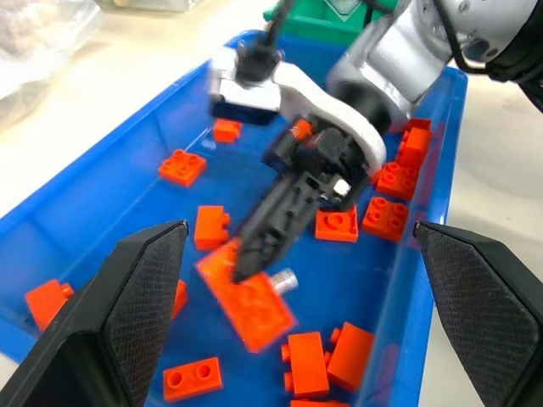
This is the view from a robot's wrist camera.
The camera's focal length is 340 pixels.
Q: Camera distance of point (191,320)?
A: roughly 20.9 cm
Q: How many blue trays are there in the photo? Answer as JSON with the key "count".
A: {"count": 1}
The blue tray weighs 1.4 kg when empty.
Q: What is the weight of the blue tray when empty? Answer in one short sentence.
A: The blue tray weighs 1.4 kg when empty.
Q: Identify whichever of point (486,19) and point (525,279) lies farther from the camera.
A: point (486,19)
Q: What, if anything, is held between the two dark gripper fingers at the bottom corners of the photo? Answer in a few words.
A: Nothing, they are open.
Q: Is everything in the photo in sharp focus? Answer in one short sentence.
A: No, the robot arm in the middle and the piece just below it are blurred.
